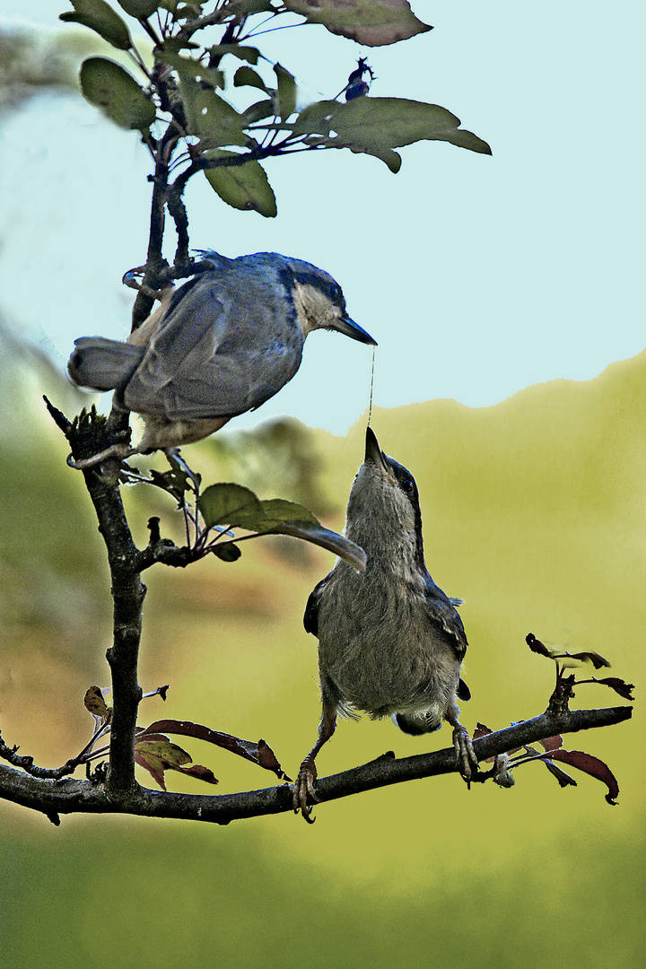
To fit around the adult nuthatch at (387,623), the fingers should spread 5 cm.
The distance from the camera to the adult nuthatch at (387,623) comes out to 43 cm.
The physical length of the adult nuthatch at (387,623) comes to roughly 13 cm.
